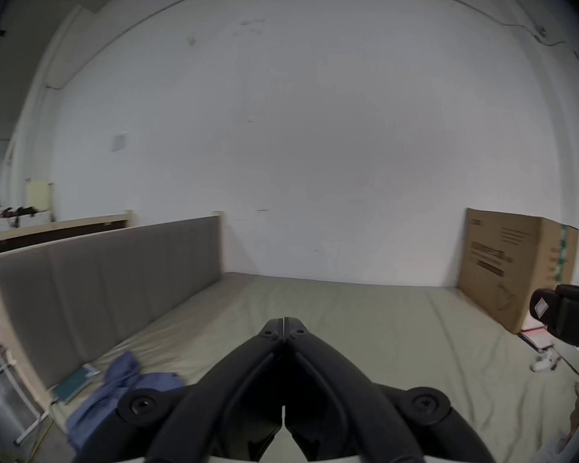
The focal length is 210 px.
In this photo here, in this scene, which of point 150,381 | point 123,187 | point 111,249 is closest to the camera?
point 150,381

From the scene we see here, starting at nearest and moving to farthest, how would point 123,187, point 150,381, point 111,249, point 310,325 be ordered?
1. point 150,381
2. point 111,249
3. point 310,325
4. point 123,187

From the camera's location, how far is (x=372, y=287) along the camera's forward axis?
1059mm

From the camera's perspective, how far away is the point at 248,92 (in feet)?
3.599

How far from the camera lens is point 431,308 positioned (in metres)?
0.780

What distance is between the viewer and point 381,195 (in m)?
1.060

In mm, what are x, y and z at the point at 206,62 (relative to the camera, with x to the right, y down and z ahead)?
(-593, -1248, 1106)

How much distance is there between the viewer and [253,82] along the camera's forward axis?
108.2cm

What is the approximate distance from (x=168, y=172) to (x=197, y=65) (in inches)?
33.84

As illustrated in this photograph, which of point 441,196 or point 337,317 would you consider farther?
point 441,196

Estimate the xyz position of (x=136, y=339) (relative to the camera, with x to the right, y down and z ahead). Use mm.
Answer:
(-496, 352, 487)

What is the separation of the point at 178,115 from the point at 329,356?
1.648 metres

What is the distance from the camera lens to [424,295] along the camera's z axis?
0.927 metres

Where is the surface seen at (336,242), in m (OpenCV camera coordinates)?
(0.264, 0.059, 1.137)

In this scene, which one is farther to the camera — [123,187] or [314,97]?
[123,187]

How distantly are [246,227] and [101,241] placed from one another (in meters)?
0.838

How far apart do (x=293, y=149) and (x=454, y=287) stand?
129.4 cm

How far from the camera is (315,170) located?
3.627ft

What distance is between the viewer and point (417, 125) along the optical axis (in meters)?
0.959

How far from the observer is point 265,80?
1068mm

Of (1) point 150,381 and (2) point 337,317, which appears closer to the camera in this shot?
(1) point 150,381

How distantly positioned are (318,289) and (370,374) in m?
0.600

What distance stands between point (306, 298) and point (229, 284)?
16.65 inches
